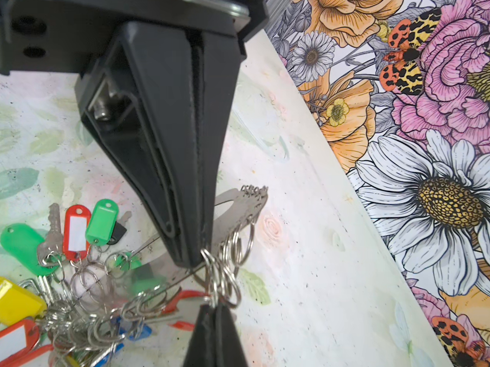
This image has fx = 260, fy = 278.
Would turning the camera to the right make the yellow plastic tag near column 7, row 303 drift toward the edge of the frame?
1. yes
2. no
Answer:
1. yes
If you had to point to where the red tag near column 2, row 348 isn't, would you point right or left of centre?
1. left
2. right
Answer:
2. right
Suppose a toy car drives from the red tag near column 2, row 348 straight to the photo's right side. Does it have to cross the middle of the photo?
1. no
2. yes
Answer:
2. yes
